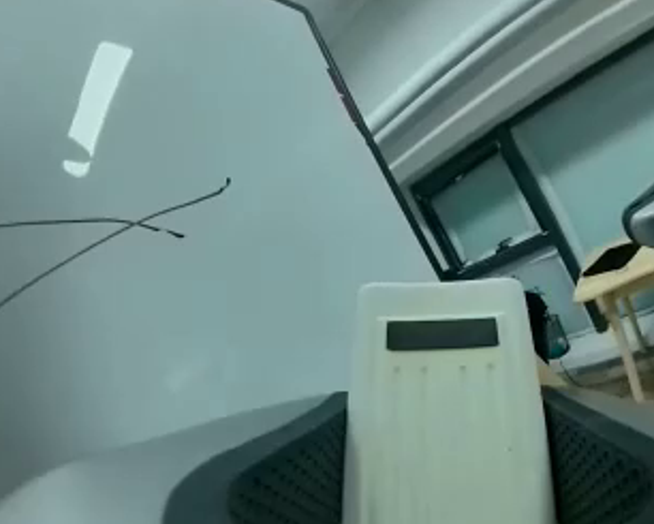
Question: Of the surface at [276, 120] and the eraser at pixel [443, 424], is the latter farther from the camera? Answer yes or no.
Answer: No.

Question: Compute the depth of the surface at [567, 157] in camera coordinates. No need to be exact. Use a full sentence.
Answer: The surface at [567, 157] has a depth from the camera of 182 centimetres.

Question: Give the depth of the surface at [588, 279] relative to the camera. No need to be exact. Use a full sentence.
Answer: The surface at [588, 279] is at a depth of 126 centimetres.

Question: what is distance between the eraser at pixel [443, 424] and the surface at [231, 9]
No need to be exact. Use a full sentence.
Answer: Measured point to point, the eraser at pixel [443, 424] and the surface at [231, 9] are 61 centimetres apart.

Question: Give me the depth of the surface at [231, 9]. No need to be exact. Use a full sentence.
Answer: From the viewpoint of this photo, the surface at [231, 9] is 45 centimetres away.

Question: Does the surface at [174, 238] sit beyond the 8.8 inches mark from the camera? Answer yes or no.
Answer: Yes.

